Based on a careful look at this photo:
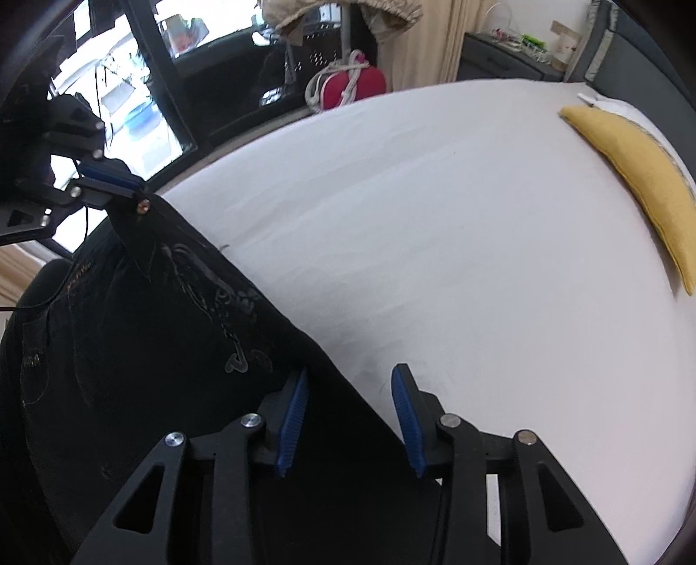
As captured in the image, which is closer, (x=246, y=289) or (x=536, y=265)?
(x=246, y=289)

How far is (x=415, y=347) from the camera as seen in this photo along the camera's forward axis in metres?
0.182

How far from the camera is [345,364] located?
17.8 centimetres

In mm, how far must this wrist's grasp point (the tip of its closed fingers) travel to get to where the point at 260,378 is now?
65

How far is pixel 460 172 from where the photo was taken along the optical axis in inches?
9.47

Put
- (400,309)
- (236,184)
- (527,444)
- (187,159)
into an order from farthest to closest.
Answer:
(187,159), (236,184), (400,309), (527,444)

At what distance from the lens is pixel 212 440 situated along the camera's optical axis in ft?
0.232

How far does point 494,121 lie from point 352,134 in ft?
0.751

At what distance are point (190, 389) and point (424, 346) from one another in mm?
170

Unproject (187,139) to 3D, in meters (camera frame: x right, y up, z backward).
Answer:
(-0.732, 0.739, -0.868)

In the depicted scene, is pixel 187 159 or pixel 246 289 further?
pixel 187 159

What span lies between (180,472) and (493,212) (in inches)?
11.40

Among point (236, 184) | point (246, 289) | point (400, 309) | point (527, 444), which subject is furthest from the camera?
point (236, 184)

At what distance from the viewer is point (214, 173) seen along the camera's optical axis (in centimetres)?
24.3

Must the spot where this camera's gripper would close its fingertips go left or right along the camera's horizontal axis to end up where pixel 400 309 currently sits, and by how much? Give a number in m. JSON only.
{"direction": "right", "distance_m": 0.037}

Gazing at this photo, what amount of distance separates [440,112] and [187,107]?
1056mm

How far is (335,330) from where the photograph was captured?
186mm

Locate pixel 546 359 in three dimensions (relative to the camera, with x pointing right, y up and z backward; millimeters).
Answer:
(165, -48, -175)

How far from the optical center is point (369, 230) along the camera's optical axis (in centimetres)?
21.5

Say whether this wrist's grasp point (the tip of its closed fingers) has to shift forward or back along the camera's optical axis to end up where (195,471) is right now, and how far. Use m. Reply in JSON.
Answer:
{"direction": "back", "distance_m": 0.068}

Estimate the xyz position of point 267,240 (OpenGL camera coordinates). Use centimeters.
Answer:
(-6.8, 5.2, -21.0)

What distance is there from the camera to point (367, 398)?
17.0cm

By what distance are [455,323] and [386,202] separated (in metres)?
0.121

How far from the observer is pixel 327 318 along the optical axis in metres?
0.188

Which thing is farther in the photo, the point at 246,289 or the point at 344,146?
the point at 344,146

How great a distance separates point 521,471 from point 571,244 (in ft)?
0.909

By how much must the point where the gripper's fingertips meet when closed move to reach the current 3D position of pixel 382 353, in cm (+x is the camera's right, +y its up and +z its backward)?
(2.2, 0.1, -5.1)
